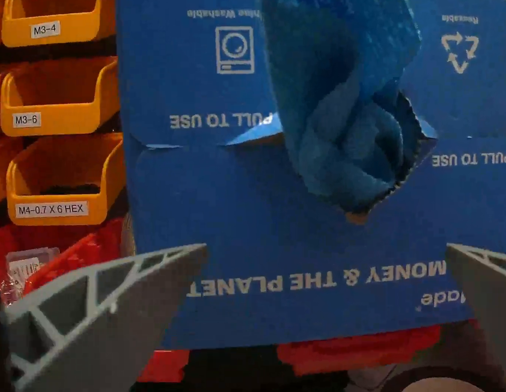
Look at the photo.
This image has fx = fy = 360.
> Measure the straight-line distance from the shop towel at pixel (338, 70) to the blue box at pixel (210, 193).
0.075 m
> How far off is the blue box at pixel (210, 193) from whoever took this picture?
0.149 m
> How far is it from the spot at pixel (292, 241) over to the spot at pixel (59, 234)?
0.282 m
> Between the spot at pixel (243, 170) and the shop towel at pixel (338, 70), what's closest to the camera?
The shop towel at pixel (338, 70)
> i need the depth for the spot at pixel (467, 107)
0.135 m
> Quick check: how far is the spot at pixel (89, 298) from the spot at pixel (467, 107)?
0.148 m
